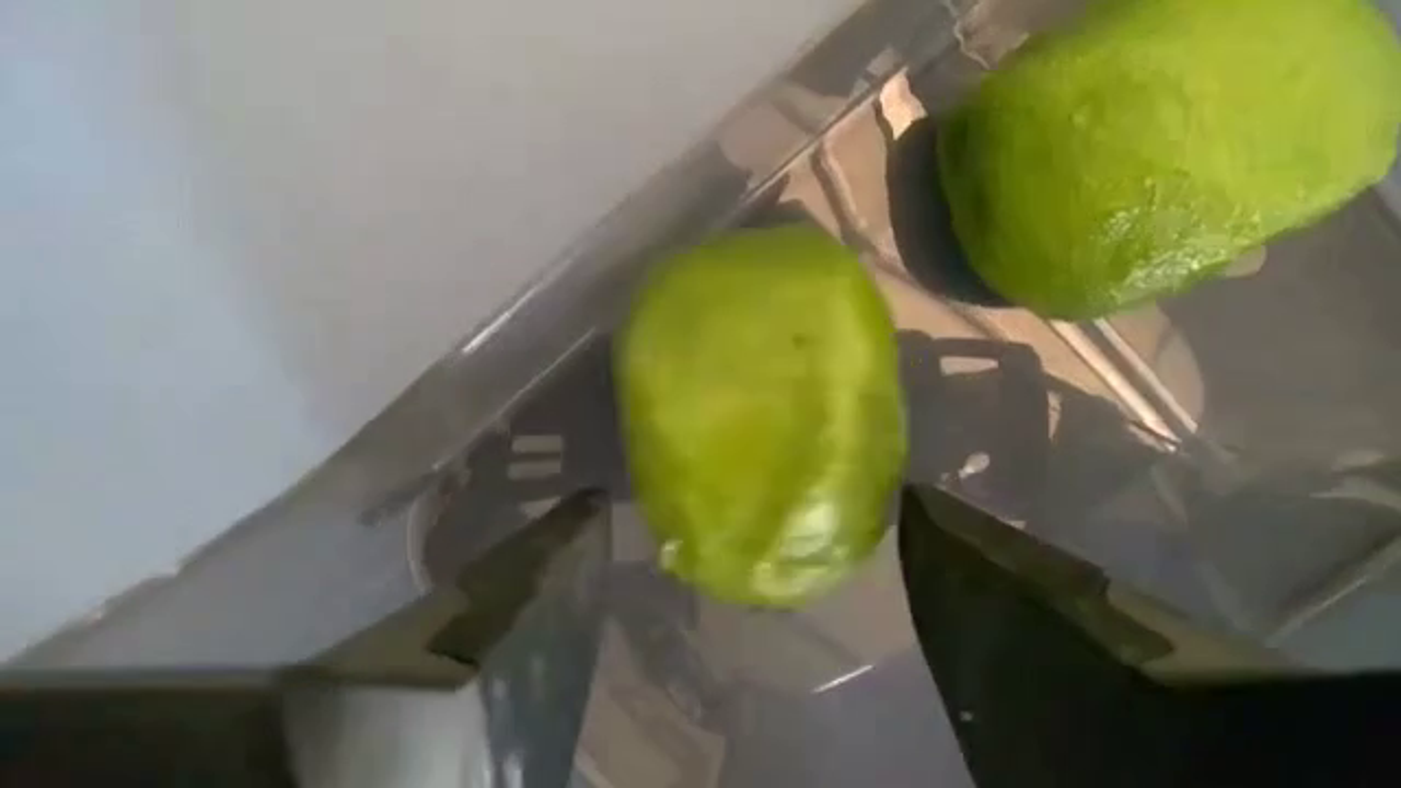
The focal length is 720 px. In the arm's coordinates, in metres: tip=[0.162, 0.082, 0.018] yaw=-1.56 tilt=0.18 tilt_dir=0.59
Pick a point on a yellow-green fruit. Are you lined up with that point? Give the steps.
Yellow-green fruit: pixel (756, 362)
Where the gripper would land: (769, 515)
Offset right in the image: about -0.002 m
Offset up in the image: about 0.025 m
Image right, in the arm's axes = (cos(yaw), sin(yaw)) = (cos(-1.56), sin(-1.56)) = (0.011, -1.000)
Image up, in the arm's axes = (-sin(yaw), cos(yaw)) = (1.000, 0.011)
Move = offset right * image right + offset up * image up = -0.002 * (0.011, -1.000) + 0.025 * (1.000, 0.011) = (0.025, 0.002) m
Target = tip + move = (0.162, 0.082) + (0.025, 0.002) = (0.187, 0.084) m
Length of the move = sqrt(0.025^2 + 0.002^2) = 0.025 m
Lined up (within 0.02 m)? 0.025 >= 0.02, so no
